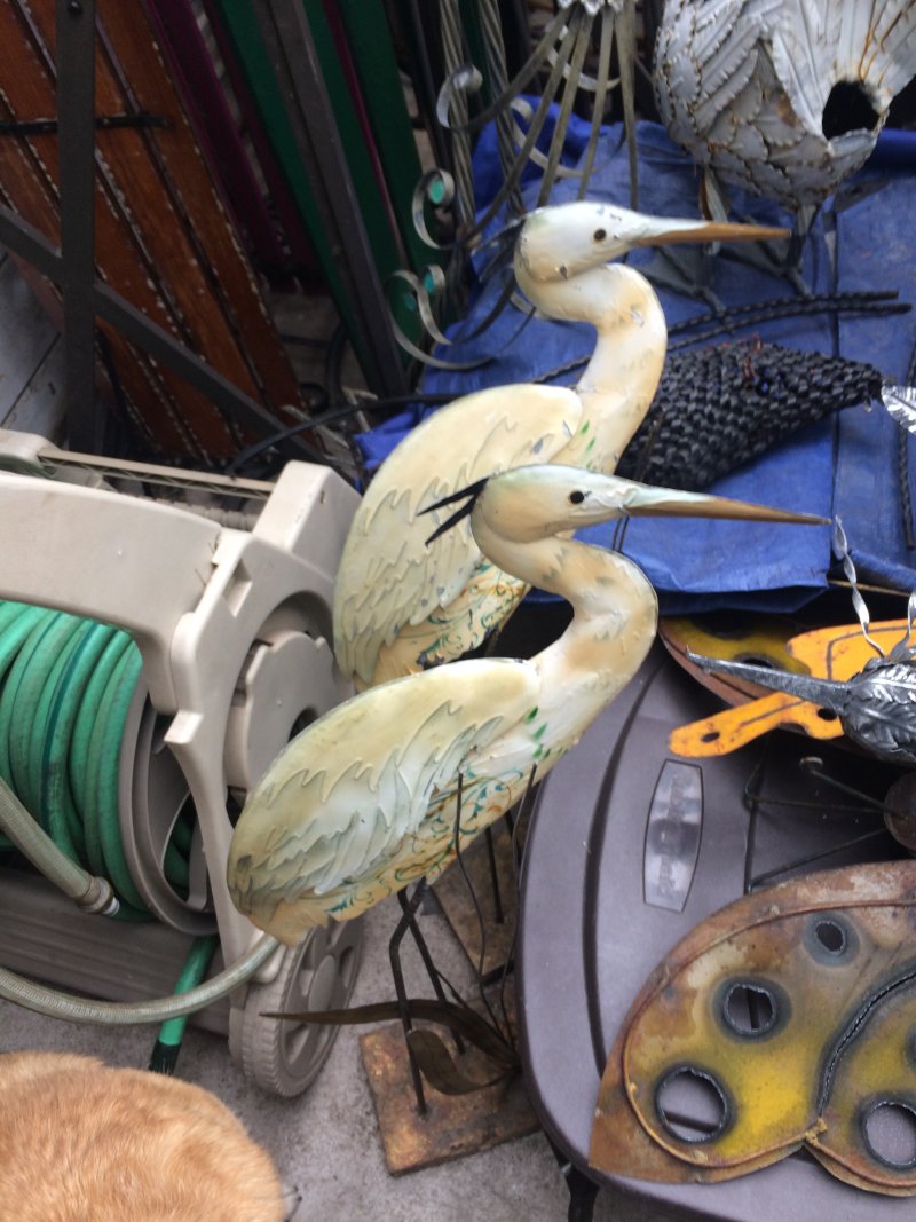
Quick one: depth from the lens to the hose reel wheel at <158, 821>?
Around 122.4 cm
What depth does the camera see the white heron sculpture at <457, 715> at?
Around 96.6 cm
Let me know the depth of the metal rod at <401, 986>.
Around 113.0 cm
